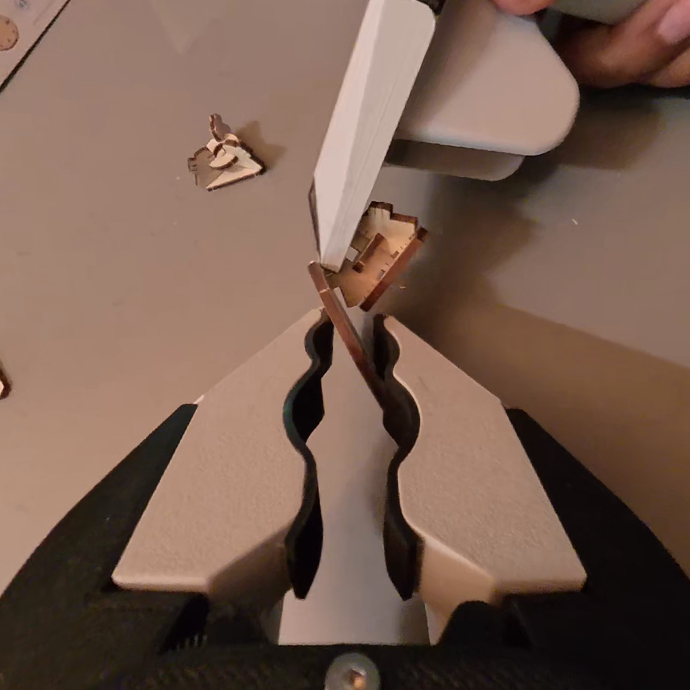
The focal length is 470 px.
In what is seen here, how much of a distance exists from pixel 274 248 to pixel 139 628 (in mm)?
157

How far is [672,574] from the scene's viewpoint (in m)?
0.06

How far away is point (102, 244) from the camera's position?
0.745 feet

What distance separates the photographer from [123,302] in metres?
0.21

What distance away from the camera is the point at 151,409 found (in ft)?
0.62

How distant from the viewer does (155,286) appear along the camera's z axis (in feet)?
0.69

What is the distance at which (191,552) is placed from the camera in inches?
2.64

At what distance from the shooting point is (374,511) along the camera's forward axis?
0.15m

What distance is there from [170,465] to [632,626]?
0.240 feet

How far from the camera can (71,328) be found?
0.707ft

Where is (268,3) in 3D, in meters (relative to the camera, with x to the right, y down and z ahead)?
(-0.038, -0.173, 0.248)

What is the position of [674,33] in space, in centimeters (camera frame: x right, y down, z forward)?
(9.1, -8.5, 12.9)

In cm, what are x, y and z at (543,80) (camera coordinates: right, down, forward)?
(5.1, -6.7, 12.2)

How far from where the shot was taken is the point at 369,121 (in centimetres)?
11.5

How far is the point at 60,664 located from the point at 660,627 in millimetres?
74
